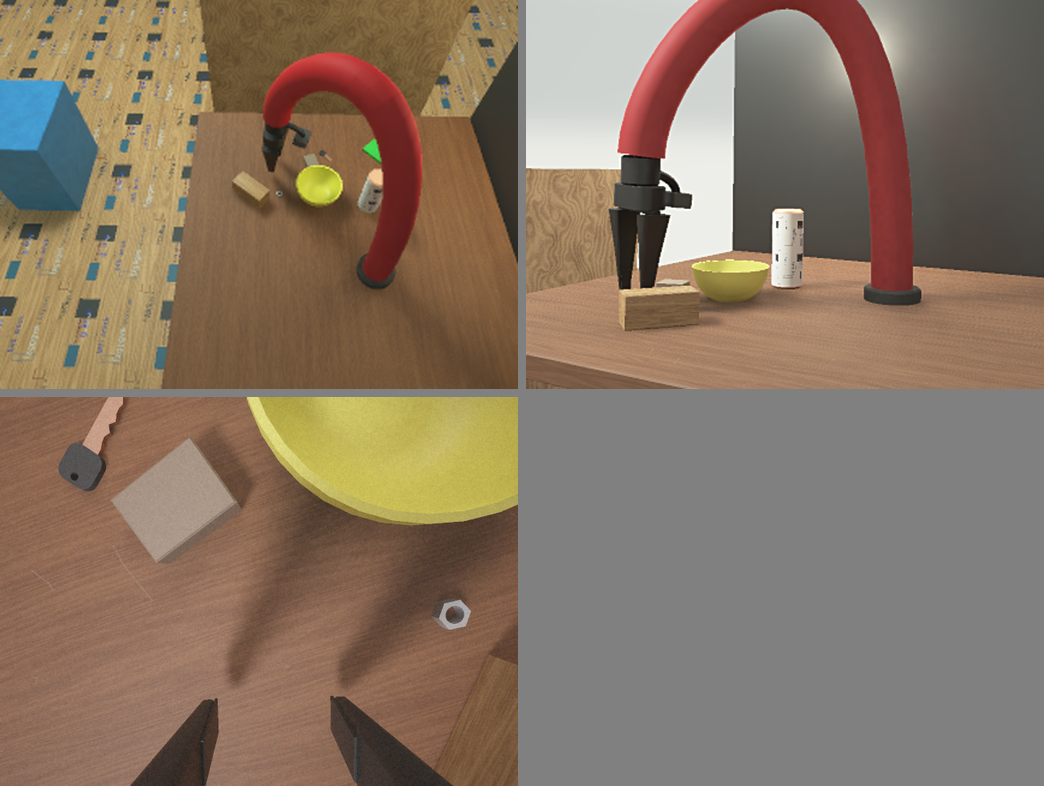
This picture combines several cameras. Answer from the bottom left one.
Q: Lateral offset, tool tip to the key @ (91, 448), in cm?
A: left: 8.8
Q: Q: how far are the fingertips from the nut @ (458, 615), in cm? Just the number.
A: 10.0
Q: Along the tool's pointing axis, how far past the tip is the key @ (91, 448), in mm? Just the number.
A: 17
